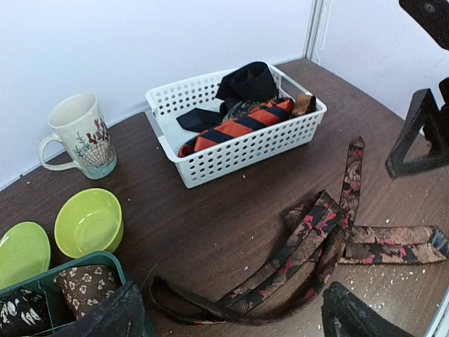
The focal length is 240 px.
With the camera at the origin and axes x forward, y left, z up, what are the coordinates of the shell-print mug in mm?
(296, 234, 68)
